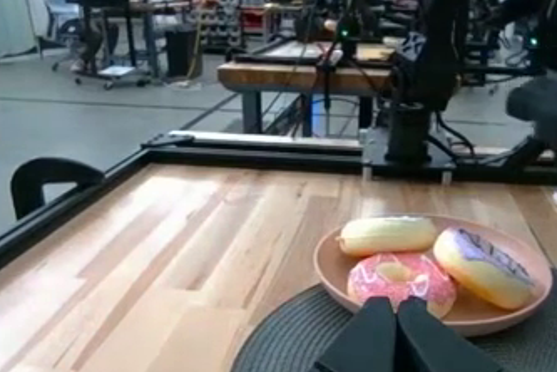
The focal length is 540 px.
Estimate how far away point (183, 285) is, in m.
0.458
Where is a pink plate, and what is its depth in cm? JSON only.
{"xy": [474, 319], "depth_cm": 39.7}
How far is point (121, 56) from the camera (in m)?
4.790
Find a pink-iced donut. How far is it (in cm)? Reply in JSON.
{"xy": [397, 277], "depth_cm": 40.2}
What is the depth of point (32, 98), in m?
4.206
